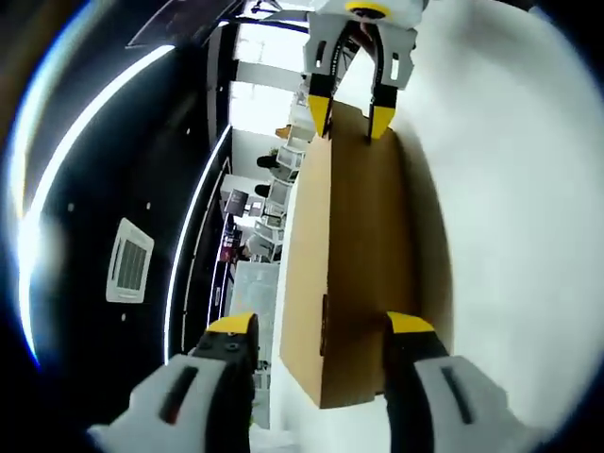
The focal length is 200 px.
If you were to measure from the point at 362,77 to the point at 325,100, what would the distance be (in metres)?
0.361

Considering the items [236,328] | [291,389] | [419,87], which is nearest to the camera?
[236,328]

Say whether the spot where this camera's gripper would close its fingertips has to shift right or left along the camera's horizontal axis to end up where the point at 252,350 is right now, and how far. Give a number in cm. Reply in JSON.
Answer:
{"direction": "left", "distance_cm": 2.9}

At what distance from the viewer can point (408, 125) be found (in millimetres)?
208

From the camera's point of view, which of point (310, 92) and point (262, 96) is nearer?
point (310, 92)

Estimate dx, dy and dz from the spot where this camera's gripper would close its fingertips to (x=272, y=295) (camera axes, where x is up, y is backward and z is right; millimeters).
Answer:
(-319, -908, -236)

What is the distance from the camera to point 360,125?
0.677 feet

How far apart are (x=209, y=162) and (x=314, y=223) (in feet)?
16.730

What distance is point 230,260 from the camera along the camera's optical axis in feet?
10.784

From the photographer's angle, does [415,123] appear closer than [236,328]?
No

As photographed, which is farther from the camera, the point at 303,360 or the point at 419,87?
the point at 419,87

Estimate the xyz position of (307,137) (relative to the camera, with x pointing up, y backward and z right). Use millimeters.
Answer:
(2227, -4423, -198)

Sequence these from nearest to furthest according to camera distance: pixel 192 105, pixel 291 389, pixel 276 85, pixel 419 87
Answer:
pixel 419 87
pixel 291 389
pixel 192 105
pixel 276 85

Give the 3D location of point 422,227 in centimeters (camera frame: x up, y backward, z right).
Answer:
(0.1, -17.0, 10.3)

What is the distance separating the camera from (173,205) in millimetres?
3134

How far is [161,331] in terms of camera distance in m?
2.643

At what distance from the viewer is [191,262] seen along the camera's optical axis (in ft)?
14.587

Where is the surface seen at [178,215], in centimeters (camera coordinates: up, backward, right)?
(28.3, -341.2, -286.0)

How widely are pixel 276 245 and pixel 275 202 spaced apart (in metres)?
0.704

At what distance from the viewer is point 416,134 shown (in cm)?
19.2

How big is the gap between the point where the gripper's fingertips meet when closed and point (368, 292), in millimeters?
43

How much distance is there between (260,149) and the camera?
5.482m

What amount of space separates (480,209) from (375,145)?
0.441 ft

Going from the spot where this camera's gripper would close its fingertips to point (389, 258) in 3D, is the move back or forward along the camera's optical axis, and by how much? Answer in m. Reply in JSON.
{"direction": "forward", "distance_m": 0.028}

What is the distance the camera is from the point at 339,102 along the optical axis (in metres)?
0.209

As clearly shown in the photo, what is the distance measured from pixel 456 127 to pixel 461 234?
4.01 inches

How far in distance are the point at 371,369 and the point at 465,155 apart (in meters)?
0.187
